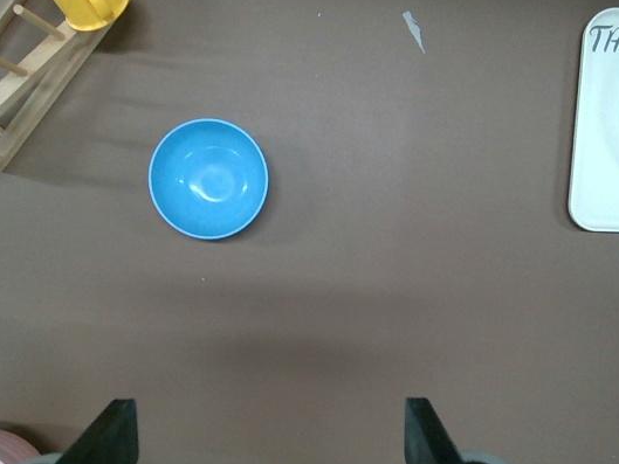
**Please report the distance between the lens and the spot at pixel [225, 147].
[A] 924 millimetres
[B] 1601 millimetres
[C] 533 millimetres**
C

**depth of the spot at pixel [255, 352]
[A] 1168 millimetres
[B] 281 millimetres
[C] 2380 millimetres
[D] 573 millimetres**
D

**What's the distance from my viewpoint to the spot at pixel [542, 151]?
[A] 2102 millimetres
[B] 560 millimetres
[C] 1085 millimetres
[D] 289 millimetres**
B

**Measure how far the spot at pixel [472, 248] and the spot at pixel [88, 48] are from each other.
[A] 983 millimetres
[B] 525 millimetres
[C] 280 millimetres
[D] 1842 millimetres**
B

